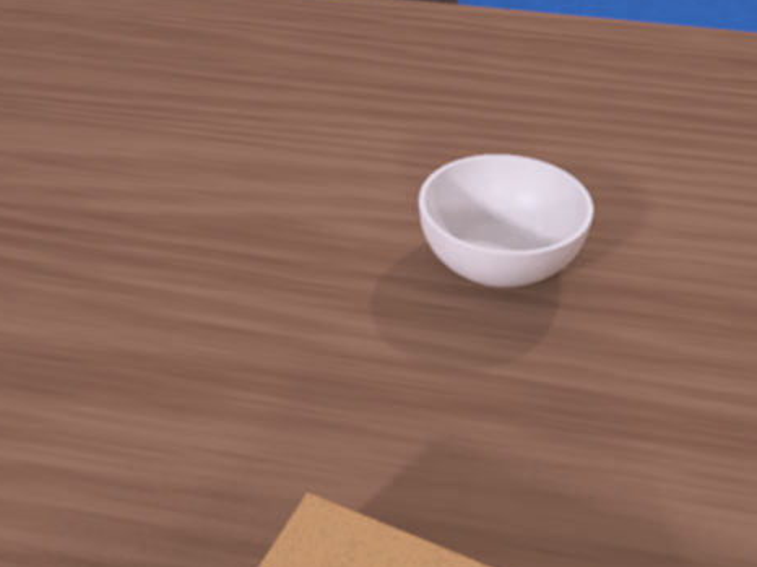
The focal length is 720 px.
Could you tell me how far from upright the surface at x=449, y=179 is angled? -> 7°.
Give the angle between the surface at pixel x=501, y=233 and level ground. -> 0°.
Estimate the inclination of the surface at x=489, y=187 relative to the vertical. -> 23°.
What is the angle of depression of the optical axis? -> 41°.
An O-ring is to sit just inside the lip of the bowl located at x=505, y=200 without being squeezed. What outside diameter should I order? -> 3 in.
